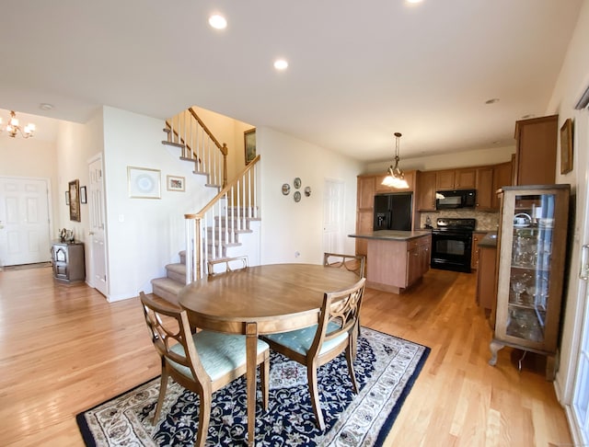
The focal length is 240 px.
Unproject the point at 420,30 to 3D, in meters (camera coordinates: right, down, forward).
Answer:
(0.97, -1.48, 1.87)

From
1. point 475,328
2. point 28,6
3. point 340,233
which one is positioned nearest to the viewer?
point 28,6

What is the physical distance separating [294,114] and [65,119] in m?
3.53

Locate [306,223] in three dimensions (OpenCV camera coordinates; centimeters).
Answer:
(24, -1, 506)

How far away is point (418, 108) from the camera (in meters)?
3.30

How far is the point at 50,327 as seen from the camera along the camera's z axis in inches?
104

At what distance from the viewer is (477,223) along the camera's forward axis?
541 cm

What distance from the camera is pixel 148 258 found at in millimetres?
3770

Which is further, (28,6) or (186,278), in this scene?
(186,278)

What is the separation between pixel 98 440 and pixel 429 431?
1852 millimetres

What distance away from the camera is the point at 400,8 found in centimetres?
167

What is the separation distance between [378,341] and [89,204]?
15.4ft

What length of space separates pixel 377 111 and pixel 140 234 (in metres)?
3.92

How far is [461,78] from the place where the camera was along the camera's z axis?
8.32ft

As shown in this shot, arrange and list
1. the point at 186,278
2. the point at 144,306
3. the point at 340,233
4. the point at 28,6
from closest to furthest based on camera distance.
the point at 144,306
the point at 28,6
the point at 186,278
the point at 340,233

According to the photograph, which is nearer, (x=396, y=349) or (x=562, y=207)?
(x=562, y=207)

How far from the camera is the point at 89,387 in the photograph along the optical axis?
5.76 feet

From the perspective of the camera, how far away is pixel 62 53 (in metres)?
2.19

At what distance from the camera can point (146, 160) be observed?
370 cm

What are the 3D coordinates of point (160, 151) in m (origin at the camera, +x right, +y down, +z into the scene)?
(-2.11, -1.14, 3.84)

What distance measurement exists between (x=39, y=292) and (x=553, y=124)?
268 inches

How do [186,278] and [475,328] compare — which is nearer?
[475,328]

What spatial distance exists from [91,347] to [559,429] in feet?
11.6
